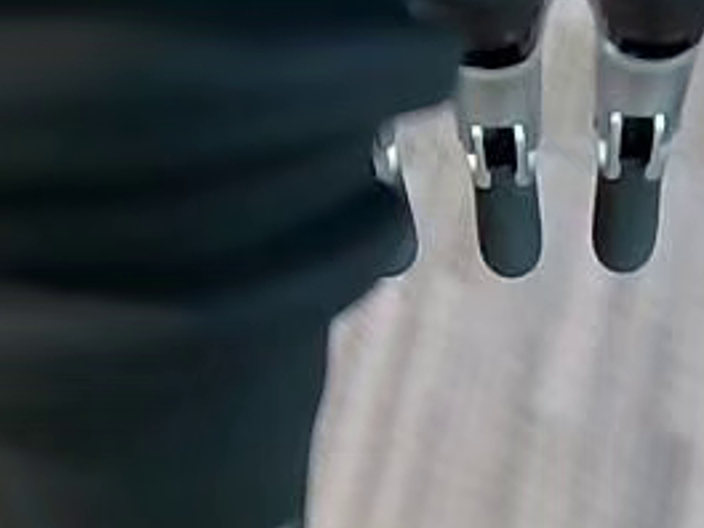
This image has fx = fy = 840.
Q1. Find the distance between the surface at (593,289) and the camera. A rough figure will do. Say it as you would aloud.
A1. sixty-four centimetres

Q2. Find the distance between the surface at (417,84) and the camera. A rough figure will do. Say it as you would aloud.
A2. seven centimetres

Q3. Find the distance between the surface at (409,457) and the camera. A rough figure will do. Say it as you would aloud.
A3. sixty-five centimetres

